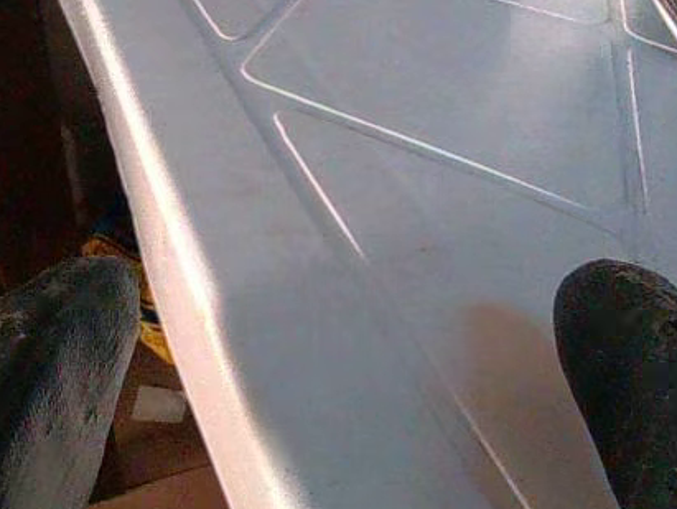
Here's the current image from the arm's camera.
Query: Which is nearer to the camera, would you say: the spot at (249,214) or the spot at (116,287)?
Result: The spot at (116,287) is in front.
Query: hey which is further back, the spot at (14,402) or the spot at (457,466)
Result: The spot at (457,466).
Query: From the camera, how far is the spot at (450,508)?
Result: Roughly 94 mm.
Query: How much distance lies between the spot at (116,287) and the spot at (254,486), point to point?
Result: Looks like 36 mm.
